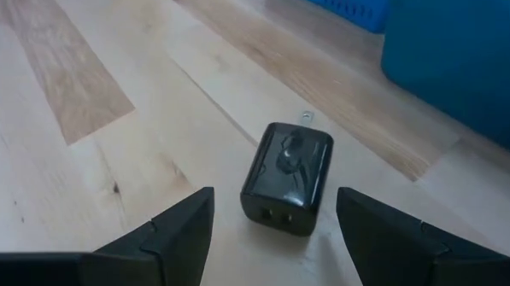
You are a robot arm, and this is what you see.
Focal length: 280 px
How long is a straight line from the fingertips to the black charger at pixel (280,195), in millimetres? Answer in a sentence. Right now, the black charger at pixel (280,195) is 4 mm from the gripper tips.
